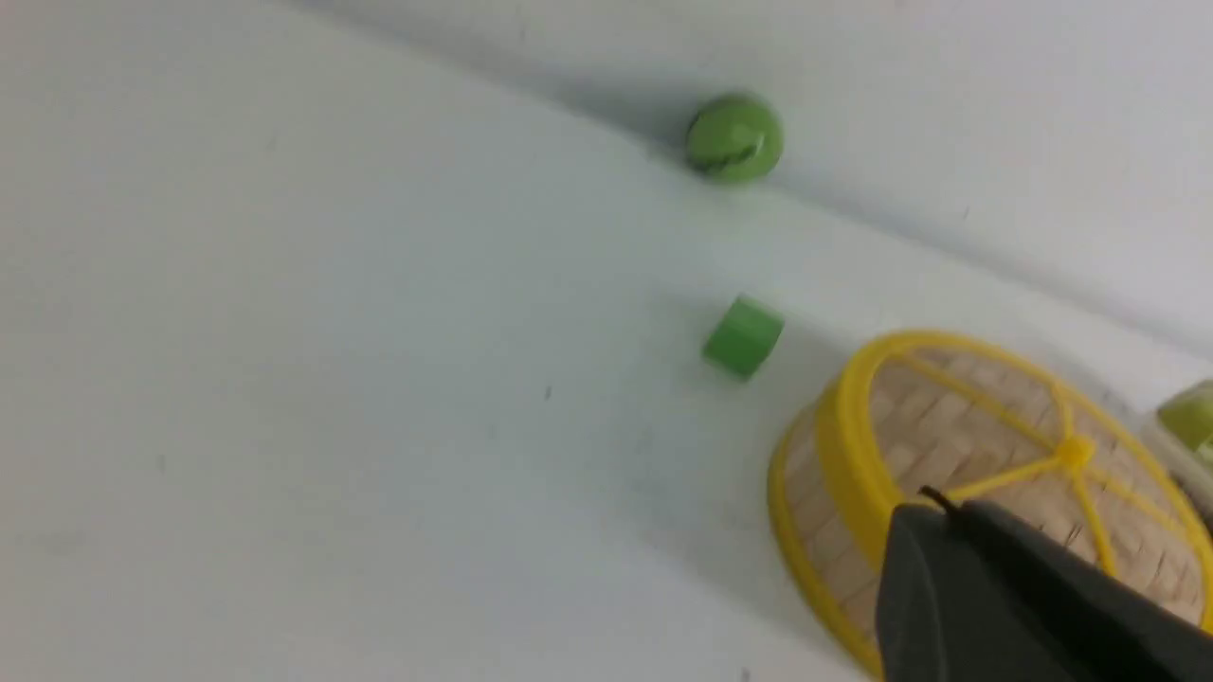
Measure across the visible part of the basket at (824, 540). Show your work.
True size ≈ 22.3 cm
Edges: (771, 523), (1164, 466)
Size in pixels = √((1164 - 771)² + (523 - 466)²) = 397 px
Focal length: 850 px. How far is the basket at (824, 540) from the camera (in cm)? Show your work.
Distance from the camera = focal length × true size / size in pixels = 850 × 22.3 / 397 = 47.7 cm
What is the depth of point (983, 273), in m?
0.806
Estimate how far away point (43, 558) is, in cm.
33.5
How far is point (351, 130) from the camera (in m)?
0.624
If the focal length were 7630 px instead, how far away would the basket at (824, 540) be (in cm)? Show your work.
Distance from the camera = focal length × true size / size in pixels = 7630 × 22.3 / 397 = 428.6 cm
